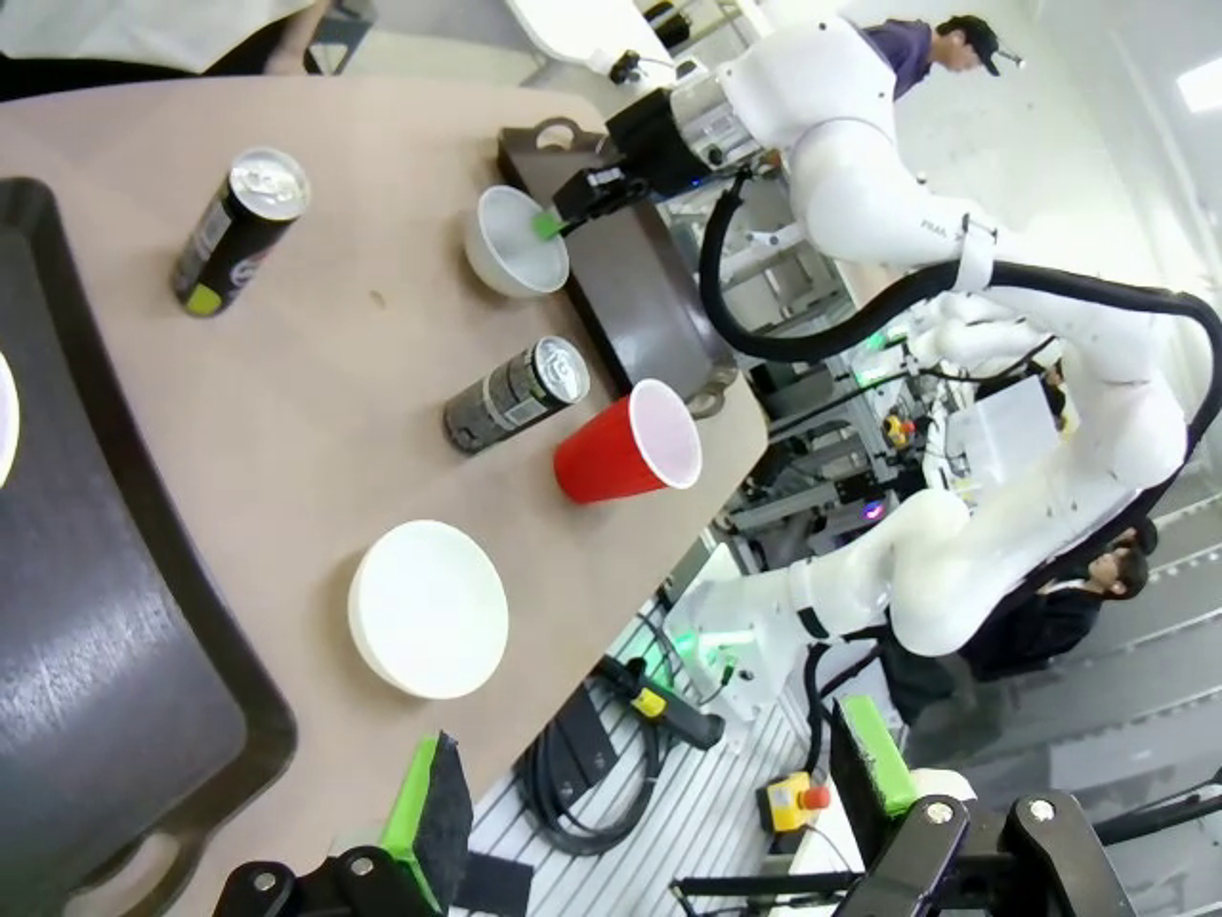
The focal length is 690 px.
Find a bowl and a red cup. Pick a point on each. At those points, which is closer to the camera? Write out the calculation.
Bowl: pixel (493, 237), depth ≈ 62.9 cm
Red cup: pixel (638, 447), depth ≈ 54.2 cm
Comparison: 54.2 < 62.9
Closer: red cup
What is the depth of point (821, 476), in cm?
245.5
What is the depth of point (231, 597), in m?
0.360
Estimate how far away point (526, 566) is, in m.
0.558
